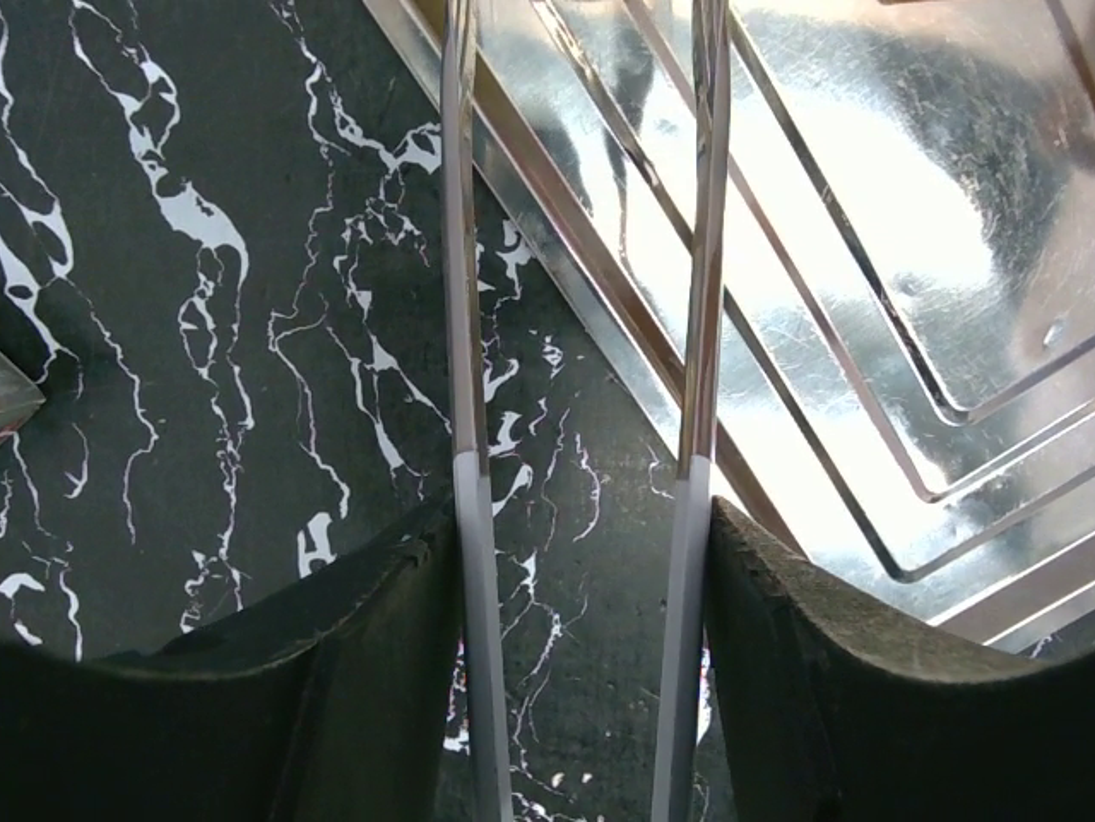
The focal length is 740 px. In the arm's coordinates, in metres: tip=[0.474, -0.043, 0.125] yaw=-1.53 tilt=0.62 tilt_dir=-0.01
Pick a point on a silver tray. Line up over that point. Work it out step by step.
Silver tray: at (1027, 377)
Going straight down, the gripper lands at: (575, 393)
Error right in the image ≈ 0.156 m
Error up in the image ≈ 0.006 m
Image right, in the arm's axes = (cos(yaw), sin(yaw)) = (cos(-1.53), sin(-1.53)) = (0.041, -0.999)
Image up, in the arm's axes = (-sin(yaw), cos(yaw)) = (0.999, 0.041)
Move = error right × image right + error up × image up = 0.156 × (0.041, -0.999) + 0.006 × (0.999, 0.041) = (0.012, -0.156) m
New position = tip + move = (0.474, -0.043) + (0.012, -0.156) = (0.486, -0.199) m
Distance to move = √(0.012² + (-0.156)²) = 0.156 m
Lined up before the move (within 0.02 m)? 0.156 ≥ 0.02, so no
